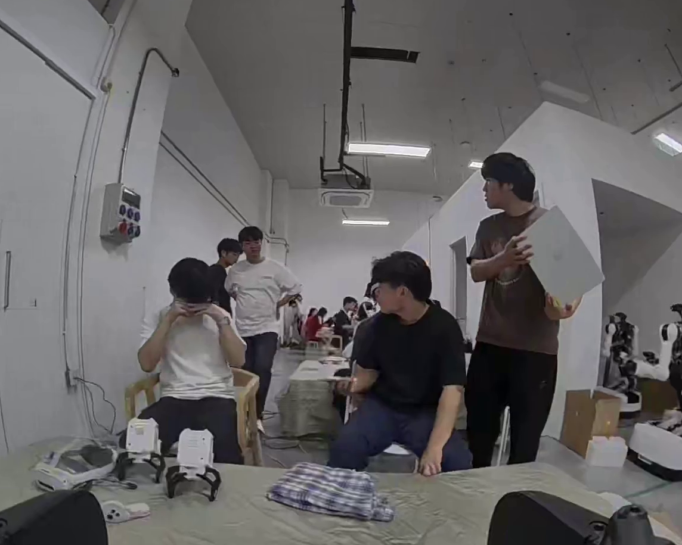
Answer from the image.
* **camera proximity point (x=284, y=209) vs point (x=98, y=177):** point (x=98, y=177)
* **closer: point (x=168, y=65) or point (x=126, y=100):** point (x=126, y=100)
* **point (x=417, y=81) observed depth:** 5.90 m
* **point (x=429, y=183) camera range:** 9.67 m
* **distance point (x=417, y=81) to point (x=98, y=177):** 5.93 m
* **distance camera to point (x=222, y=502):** 0.71 m
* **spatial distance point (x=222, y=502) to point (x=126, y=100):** 2.66 m
